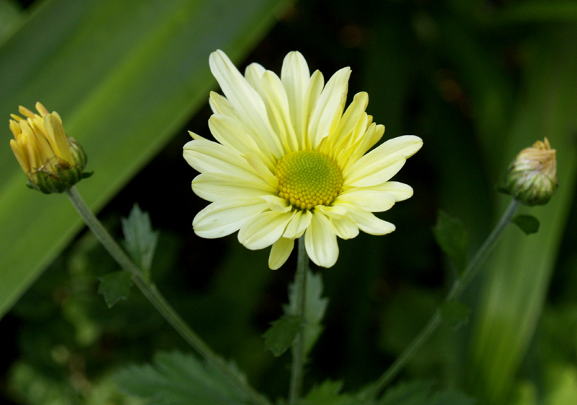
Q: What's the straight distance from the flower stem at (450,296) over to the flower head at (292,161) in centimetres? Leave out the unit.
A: 6.0
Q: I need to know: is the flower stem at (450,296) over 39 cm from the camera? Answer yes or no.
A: No
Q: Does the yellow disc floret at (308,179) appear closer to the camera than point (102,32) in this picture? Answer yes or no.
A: Yes
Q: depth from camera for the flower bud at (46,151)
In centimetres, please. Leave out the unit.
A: 17.2
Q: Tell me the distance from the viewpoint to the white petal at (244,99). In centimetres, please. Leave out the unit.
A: 17.8
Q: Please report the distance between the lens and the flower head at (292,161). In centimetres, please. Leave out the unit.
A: 18.1
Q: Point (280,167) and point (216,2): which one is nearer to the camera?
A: point (280,167)
